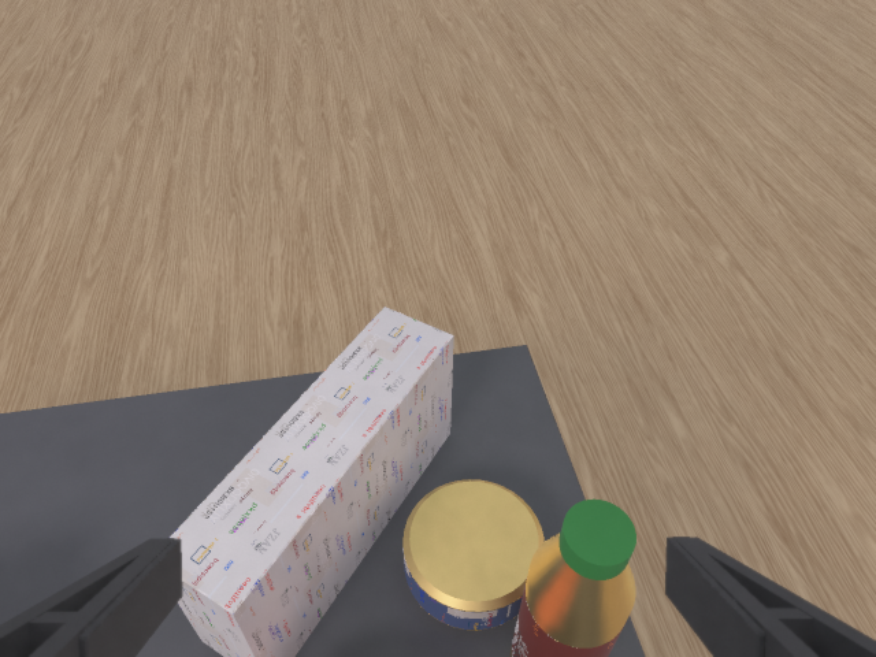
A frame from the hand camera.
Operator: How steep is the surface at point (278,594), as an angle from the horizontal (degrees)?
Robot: 90°.
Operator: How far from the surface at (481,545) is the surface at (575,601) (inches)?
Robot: 4.6 inches.
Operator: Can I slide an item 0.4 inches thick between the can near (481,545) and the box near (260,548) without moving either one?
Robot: Yes.
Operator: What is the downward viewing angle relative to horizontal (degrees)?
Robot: 45°.
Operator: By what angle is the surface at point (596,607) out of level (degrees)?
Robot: 69°.
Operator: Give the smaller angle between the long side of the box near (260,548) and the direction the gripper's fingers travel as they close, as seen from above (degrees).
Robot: 59°.
